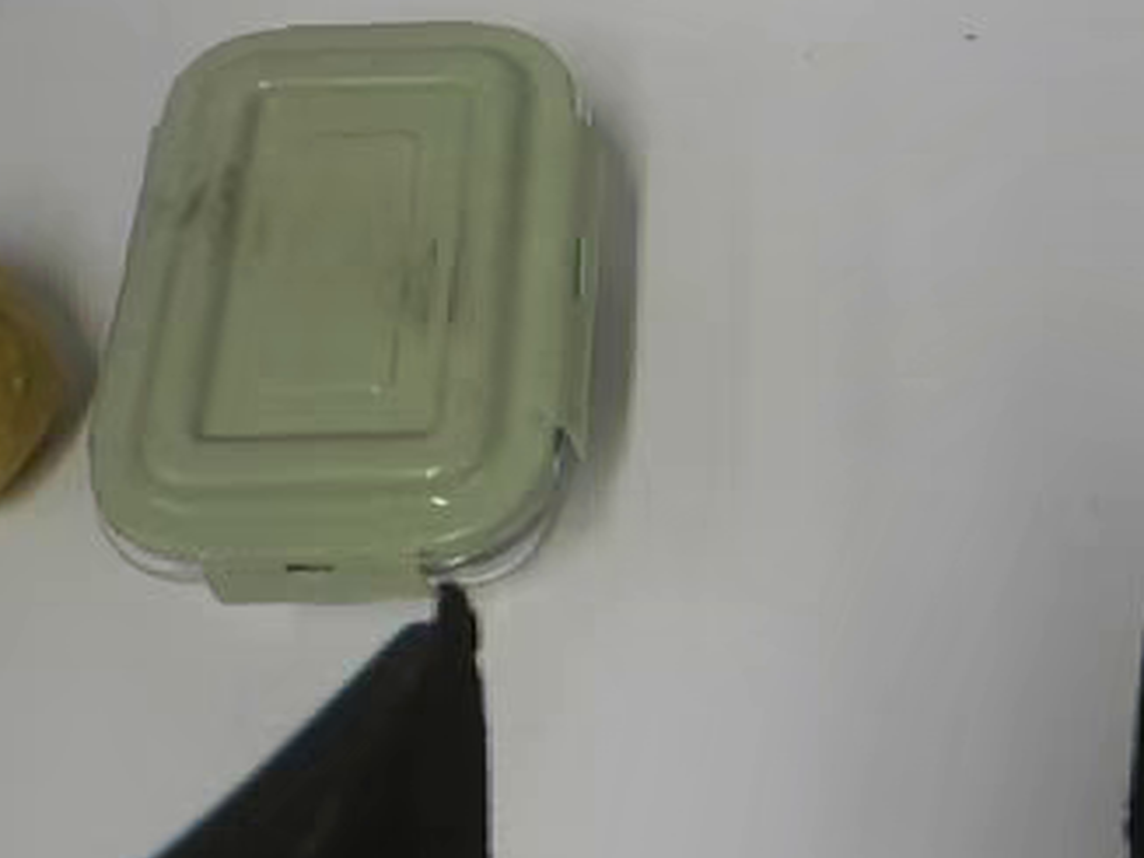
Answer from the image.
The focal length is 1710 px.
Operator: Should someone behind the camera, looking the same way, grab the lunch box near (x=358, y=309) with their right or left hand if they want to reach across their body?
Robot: right
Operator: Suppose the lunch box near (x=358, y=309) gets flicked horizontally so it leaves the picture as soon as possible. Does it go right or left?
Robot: left
